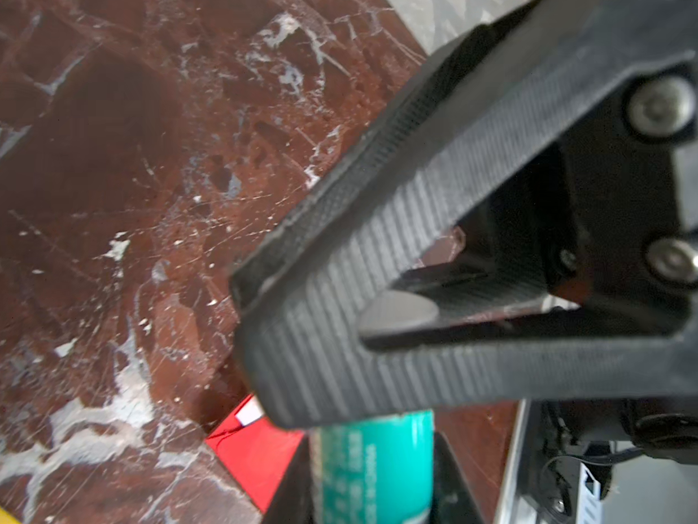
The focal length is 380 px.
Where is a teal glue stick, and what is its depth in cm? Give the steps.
Position in the image: (373, 489)
Edge pixels: (316, 494), (432, 494)
Apparent size = 432 - 316 = 116 px
True size: about 1.9 cm
Depth = focal length * true size / apparent size = 380 * 1.9 / 116 = 6.2 cm
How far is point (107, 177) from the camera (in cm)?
21.0
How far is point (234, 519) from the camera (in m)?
0.19
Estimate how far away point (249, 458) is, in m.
0.20
